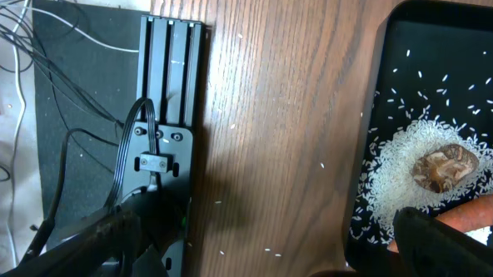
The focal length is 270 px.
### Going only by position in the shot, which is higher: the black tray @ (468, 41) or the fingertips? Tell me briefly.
In the shot, the black tray @ (468, 41) appears higher than the fingertips.

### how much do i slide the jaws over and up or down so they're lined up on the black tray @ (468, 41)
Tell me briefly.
Just 8.0 in to the right and 1.3 in up.

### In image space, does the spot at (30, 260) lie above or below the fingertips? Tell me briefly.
In the frame, the spot at (30, 260) is below the fingertips.

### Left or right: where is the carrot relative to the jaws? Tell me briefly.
My answer: right.

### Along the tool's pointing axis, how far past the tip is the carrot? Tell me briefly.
It's 5.6 in.

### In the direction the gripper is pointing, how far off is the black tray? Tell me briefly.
Close to 8.4 in.

